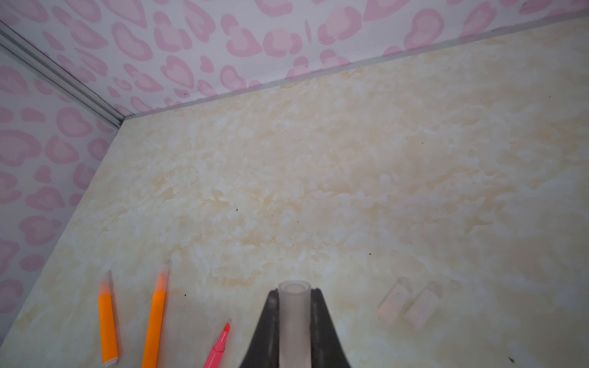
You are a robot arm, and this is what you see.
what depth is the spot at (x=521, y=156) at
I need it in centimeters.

Approx. 23.5cm.

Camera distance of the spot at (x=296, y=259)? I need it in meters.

Approx. 0.264m.

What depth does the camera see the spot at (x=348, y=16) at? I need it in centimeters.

Approx. 34.5cm.

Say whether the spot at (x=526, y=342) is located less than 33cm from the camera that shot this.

Yes.

